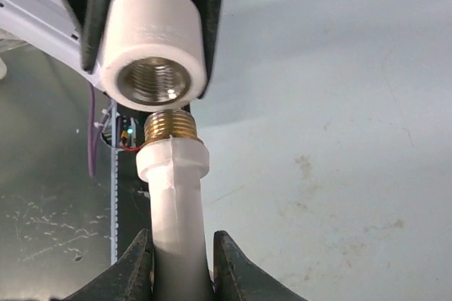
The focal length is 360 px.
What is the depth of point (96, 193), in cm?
61.4
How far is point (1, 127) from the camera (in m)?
0.730
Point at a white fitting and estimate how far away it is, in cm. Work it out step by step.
Pixel: (153, 25)
Edges: (102, 51), (202, 51)
Apparent size = 202 - 102 = 100 px
Physical size ≈ 3.5 cm
Depth = focal length * physical size / apparent size = 360 * 3.5 / 100 = 12.6 cm
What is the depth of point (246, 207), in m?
0.537
